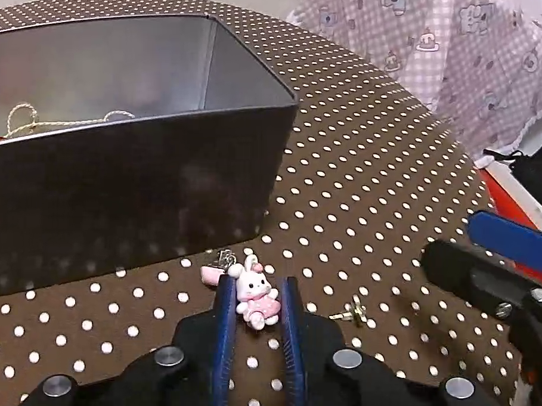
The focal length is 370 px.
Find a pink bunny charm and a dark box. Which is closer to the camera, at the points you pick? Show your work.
Pink bunny charm: at (257, 300), depth ≈ 13.2 cm
Dark box: at (49, 206), depth ≈ 9.6 cm
Depths: 9.6 < 13.2
Closer to the camera: dark box
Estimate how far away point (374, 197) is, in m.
0.200
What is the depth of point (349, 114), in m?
0.261
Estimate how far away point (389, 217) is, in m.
0.192
